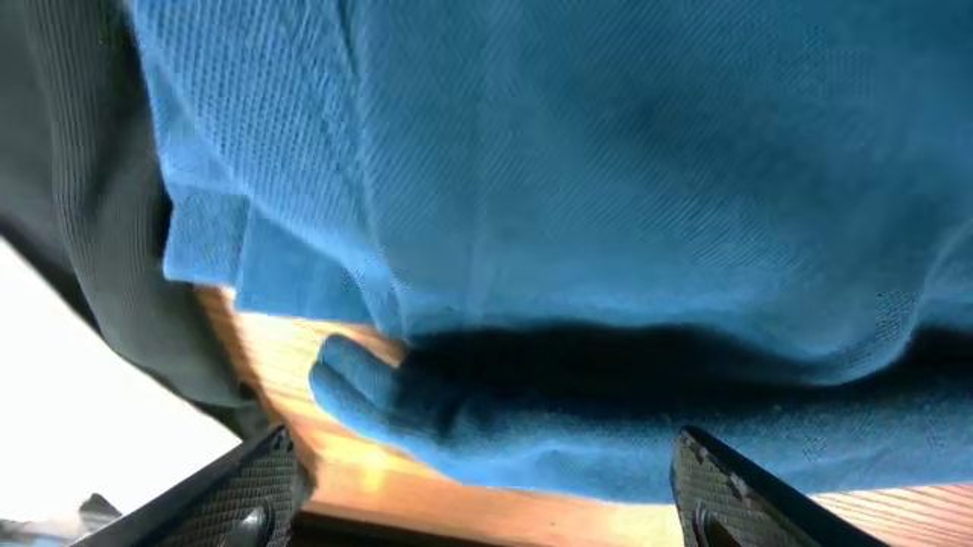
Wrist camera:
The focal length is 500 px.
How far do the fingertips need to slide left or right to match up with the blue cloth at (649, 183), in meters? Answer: Right 0.035 m
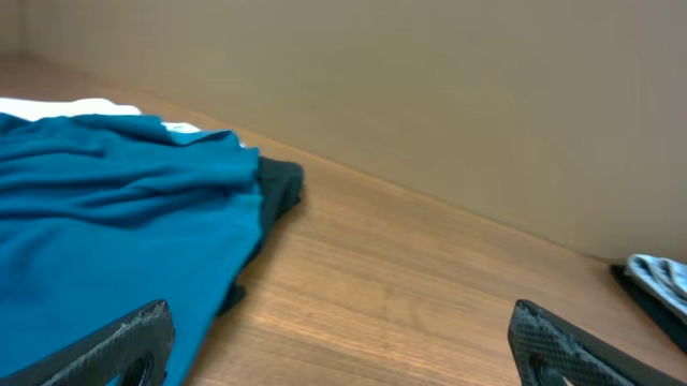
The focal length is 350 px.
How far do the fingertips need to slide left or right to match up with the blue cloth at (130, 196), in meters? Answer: Left 0.189 m
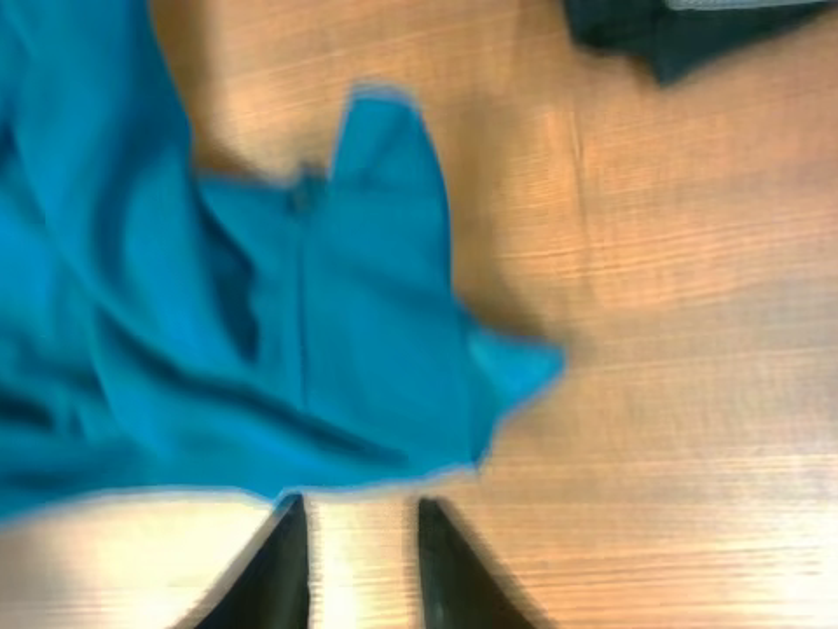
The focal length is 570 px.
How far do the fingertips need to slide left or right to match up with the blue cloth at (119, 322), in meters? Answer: Left 0.147 m
